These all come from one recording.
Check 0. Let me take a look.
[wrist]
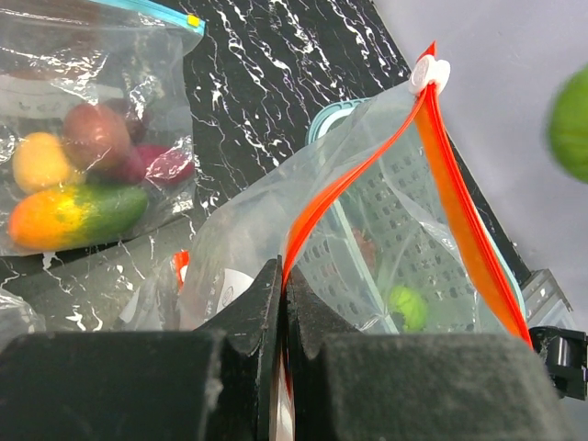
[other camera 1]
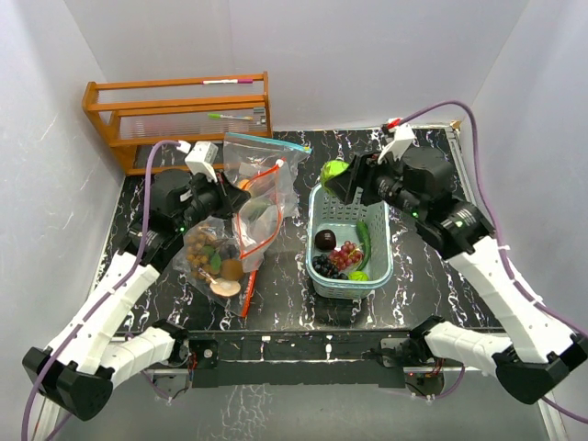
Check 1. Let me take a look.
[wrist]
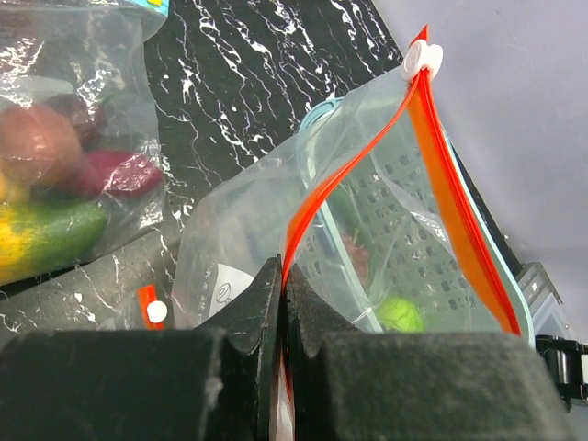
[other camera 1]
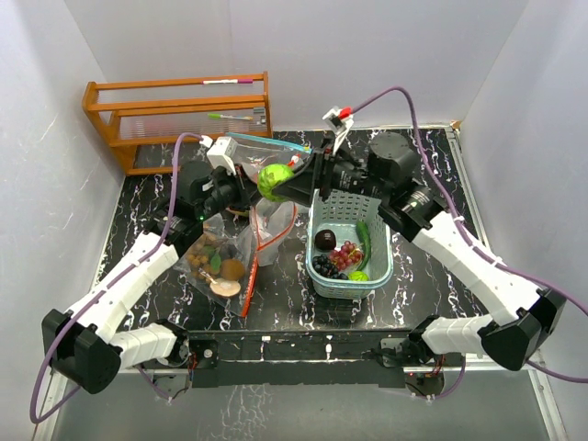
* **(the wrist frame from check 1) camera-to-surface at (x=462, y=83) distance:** 26.7 in
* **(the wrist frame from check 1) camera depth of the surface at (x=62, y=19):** 10.7 in
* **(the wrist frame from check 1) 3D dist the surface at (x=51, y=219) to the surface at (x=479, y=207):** 26.9 in
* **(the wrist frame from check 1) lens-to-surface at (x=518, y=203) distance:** 27.0 in
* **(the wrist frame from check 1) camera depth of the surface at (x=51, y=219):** 11.0 in
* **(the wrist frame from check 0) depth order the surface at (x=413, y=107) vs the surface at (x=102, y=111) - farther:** the surface at (x=102, y=111)
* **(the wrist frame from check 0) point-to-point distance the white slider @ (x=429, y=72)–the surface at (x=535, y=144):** 26.3 in
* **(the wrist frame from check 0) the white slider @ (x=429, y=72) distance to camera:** 5.5 in
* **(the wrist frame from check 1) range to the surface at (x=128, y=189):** 12.8 in
